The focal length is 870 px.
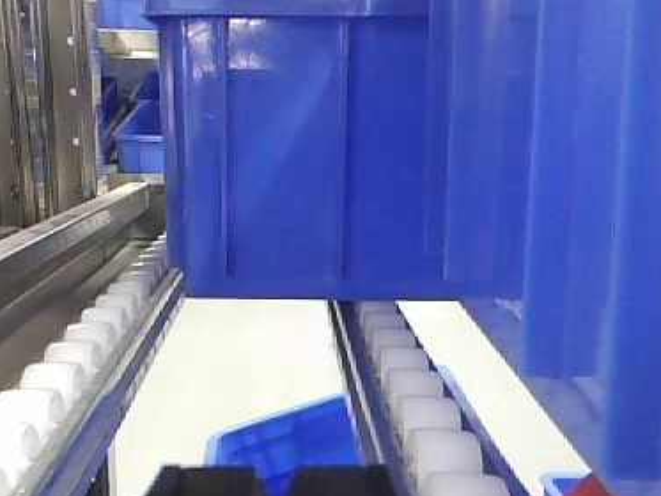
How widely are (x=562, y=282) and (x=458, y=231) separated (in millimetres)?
153

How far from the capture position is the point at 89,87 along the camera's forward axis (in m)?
0.923

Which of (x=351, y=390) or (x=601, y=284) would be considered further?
(x=351, y=390)

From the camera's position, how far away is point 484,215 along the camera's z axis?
1.133 feet

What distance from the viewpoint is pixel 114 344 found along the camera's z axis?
49.2cm

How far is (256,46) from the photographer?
0.504 meters

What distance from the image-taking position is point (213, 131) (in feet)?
1.629

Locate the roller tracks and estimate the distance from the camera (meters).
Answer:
(48, 397), 0.371 meters

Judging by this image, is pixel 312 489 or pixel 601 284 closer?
pixel 312 489

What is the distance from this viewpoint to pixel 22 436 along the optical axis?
331 millimetres

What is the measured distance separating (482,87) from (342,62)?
16.9 centimetres

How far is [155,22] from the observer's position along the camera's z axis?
19.29 inches

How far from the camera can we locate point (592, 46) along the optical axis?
0.225m

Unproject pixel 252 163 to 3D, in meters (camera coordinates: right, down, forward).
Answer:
(-0.045, -0.048, 0.504)

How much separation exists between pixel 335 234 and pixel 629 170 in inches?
13.44

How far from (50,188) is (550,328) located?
2.372ft

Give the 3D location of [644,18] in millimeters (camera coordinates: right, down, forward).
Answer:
(66, -48, 195)

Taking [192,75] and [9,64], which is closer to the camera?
[192,75]
